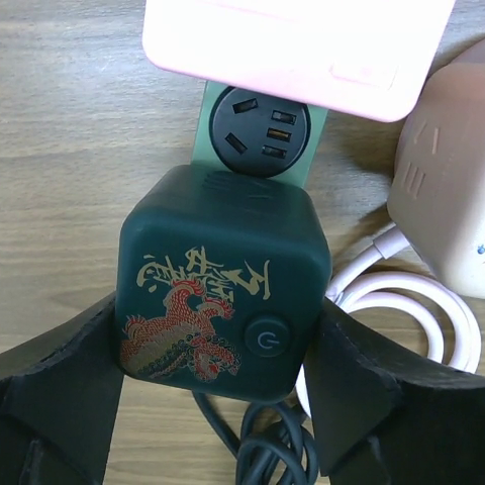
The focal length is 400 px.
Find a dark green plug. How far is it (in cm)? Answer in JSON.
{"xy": [223, 275], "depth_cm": 10.2}
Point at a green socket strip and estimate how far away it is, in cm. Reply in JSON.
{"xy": [203, 156], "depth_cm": 15.3}
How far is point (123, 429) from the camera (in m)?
0.256
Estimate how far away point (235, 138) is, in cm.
14.6
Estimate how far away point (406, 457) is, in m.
0.062
